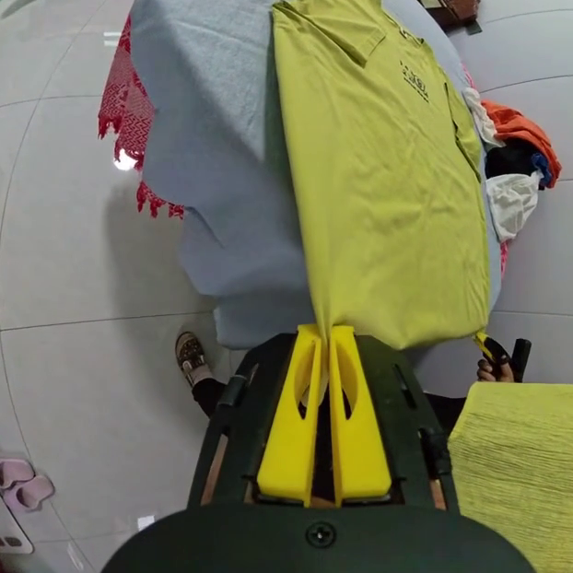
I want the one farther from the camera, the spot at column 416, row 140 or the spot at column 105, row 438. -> The spot at column 105, row 438
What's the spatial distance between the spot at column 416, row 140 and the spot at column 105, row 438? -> 140 centimetres
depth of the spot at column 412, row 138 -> 43 centimetres
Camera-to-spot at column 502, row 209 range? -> 76 centimetres
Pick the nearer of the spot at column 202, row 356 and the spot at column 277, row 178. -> The spot at column 277, row 178
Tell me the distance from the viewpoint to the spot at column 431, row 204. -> 45 centimetres
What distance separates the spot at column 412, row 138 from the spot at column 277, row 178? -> 34 centimetres
